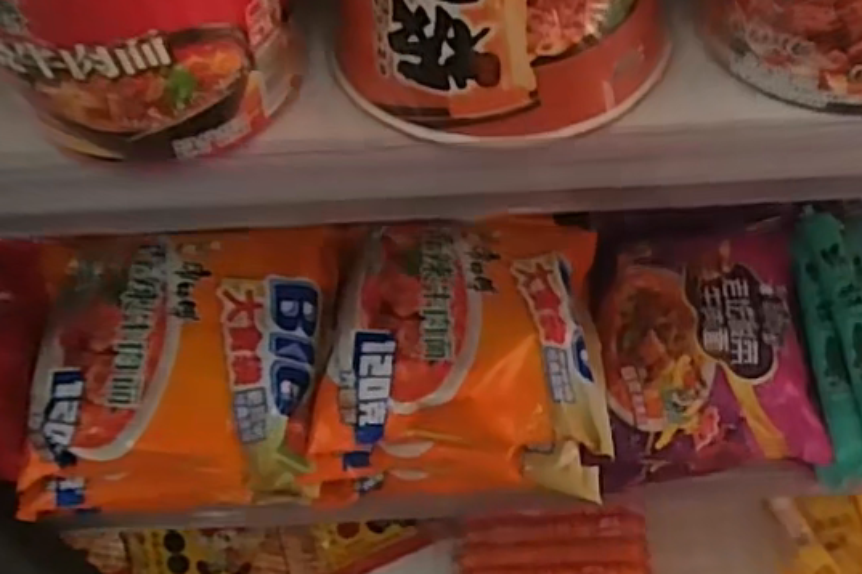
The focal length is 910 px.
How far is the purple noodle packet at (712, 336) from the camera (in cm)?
59.1
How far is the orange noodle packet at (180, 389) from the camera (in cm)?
54.6
